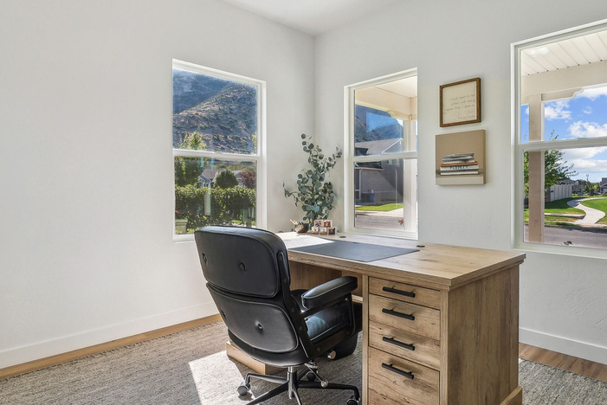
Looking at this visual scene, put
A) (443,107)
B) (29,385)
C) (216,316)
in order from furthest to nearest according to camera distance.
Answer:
1. (216,316)
2. (443,107)
3. (29,385)

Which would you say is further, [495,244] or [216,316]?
[216,316]

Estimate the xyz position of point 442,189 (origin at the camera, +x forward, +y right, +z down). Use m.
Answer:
(3.16, 1.18, -0.11)

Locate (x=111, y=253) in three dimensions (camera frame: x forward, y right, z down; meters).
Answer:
(3.15, -1.39, 0.38)

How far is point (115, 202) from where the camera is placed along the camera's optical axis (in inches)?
124

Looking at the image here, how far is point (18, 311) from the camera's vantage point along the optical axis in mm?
2837

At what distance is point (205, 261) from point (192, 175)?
6.04 ft

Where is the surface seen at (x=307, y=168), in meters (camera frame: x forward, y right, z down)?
(4.33, 0.08, -0.38)

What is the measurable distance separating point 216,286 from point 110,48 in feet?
7.21

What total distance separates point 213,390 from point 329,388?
2.23ft

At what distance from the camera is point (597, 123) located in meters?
2.36

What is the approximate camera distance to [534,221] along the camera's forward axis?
267 centimetres

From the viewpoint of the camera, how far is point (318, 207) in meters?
4.05

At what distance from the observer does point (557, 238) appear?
257 centimetres

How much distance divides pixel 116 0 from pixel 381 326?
119 inches

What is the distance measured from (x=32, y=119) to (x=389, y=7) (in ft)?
9.66

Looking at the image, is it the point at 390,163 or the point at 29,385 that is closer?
the point at 29,385

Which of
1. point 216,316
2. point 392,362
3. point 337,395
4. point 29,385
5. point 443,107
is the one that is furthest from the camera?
point 216,316

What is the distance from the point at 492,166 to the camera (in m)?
2.80

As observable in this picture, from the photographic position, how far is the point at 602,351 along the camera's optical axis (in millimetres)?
2270

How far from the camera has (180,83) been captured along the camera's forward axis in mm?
3533

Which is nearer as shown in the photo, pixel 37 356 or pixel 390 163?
pixel 37 356

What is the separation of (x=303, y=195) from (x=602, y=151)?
2635 mm
